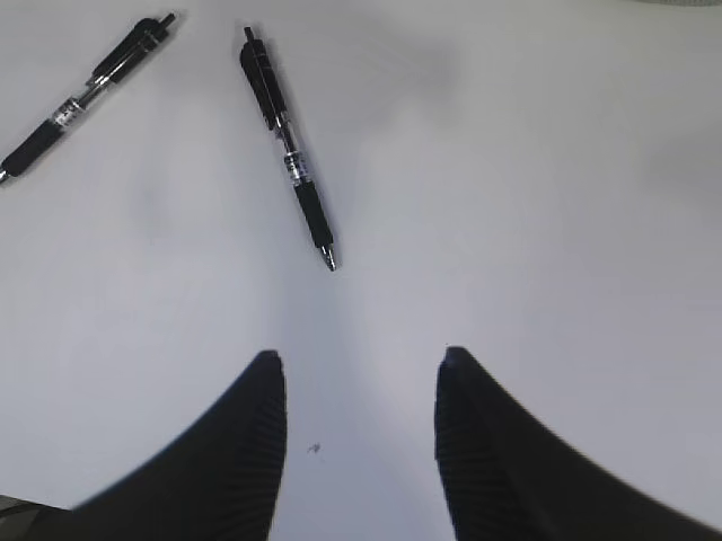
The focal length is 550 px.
1. The pen located at 254,56, left of the hand or right of it?
Left.
2. Up or down, and how much, to bring the fingers in line with the pen located at 254,56 in the wrist camera picture? (Unit: cm)
4 centimetres up.
3. What's the along-axis gap between the gripper tips and the pen located at 254,56? (Unit: cm)
23 centimetres.
